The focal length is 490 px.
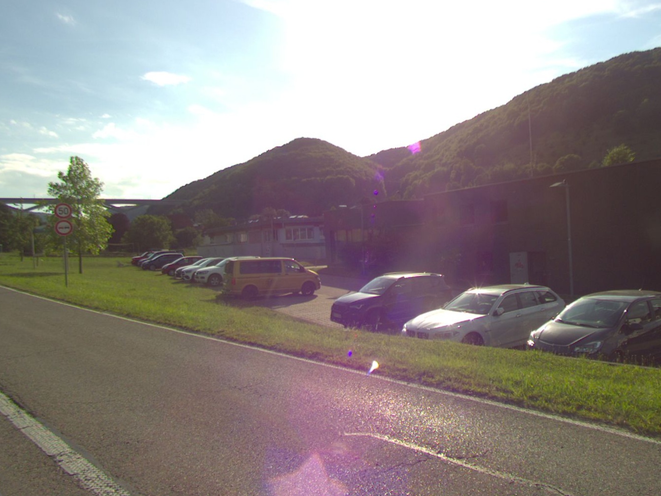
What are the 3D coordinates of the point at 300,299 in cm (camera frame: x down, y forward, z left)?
(243, 2431, 142)

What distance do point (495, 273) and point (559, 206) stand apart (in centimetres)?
543

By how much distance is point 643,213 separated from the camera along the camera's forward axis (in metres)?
19.3

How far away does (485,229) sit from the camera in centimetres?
2719

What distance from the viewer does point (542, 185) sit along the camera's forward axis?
2366 cm

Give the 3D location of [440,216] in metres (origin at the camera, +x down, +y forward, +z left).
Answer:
(-2.02, 32.17, -7.29)

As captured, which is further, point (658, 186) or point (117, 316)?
point (658, 186)

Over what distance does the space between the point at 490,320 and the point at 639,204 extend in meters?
12.9

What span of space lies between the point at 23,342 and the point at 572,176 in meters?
21.9

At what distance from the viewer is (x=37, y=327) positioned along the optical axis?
9359mm

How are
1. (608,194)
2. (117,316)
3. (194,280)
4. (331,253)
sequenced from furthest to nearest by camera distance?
(331,253), (194,280), (608,194), (117,316)

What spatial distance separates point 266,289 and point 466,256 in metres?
12.2

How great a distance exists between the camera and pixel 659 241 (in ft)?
61.9

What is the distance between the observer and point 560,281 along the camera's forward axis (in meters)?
23.1

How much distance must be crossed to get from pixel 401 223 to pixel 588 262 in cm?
1546

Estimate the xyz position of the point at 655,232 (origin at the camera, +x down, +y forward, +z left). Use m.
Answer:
(-0.60, 18.99, -13.07)

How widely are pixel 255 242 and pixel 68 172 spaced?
1376 inches

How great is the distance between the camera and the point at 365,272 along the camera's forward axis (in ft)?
121

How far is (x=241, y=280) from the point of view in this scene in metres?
23.4

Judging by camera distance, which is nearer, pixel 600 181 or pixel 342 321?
pixel 342 321

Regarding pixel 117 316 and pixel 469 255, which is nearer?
pixel 117 316

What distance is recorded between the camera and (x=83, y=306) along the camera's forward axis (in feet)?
42.8

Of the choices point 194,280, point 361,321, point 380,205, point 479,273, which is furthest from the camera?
point 380,205
